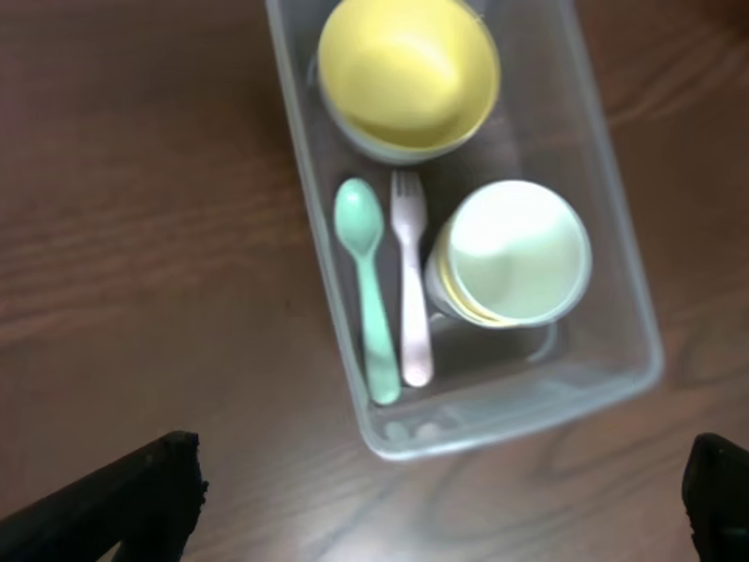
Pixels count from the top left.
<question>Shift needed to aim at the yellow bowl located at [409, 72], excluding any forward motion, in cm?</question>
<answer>left: 1.8; up: 4.8</answer>
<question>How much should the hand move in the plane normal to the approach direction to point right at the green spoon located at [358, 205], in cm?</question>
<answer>left: 5.5; down: 3.8</answer>
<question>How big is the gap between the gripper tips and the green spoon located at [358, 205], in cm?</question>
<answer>28.7</answer>
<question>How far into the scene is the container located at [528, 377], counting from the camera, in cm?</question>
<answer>38.9</answer>
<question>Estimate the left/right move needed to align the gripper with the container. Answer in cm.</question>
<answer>right: 7.1</answer>
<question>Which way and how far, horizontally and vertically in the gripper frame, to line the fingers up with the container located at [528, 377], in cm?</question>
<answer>right: 7.1; down: 16.4</answer>
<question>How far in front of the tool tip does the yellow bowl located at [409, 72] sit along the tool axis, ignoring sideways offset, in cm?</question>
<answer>31.0</answer>
